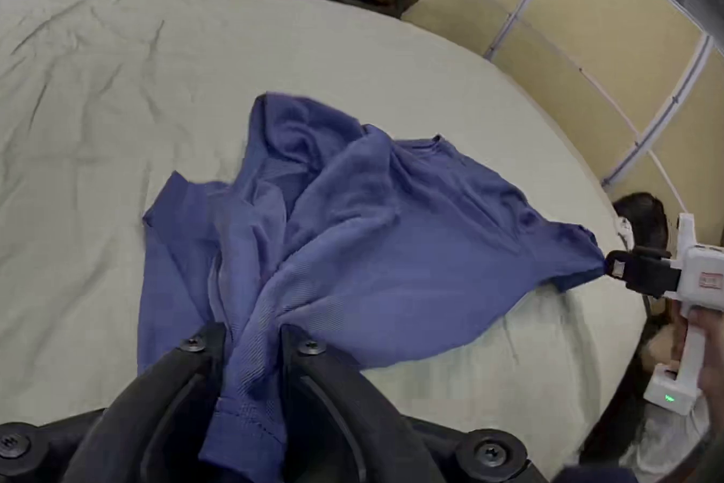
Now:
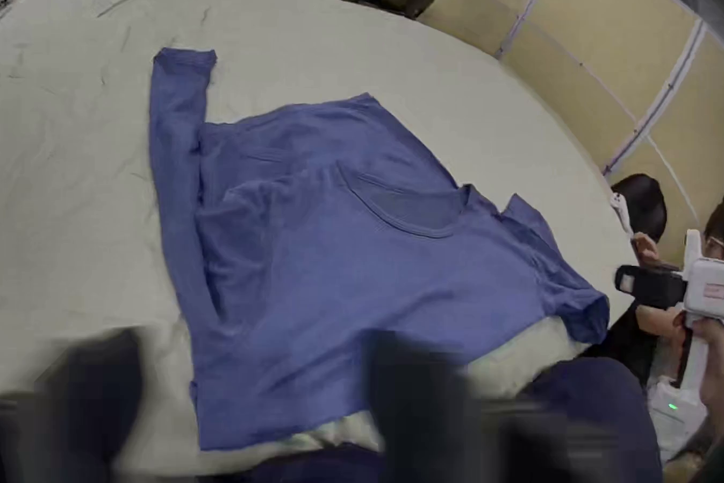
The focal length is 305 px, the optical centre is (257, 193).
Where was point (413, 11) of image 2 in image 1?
[399, 8]
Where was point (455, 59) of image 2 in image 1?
[460, 73]
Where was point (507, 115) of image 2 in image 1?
[523, 146]
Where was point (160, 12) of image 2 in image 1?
[98, 31]
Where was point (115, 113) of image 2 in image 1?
[18, 238]
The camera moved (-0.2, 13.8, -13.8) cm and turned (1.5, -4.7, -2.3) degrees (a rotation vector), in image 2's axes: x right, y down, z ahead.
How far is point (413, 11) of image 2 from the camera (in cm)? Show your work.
Match in image 1: (399, 8)
Lens distortion: too large to triangulate
Estimated depth ≈ 136.0 cm
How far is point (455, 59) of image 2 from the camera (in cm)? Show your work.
Match in image 1: (460, 73)
Lens distortion: too large to triangulate
Estimated depth ≈ 78.8 cm
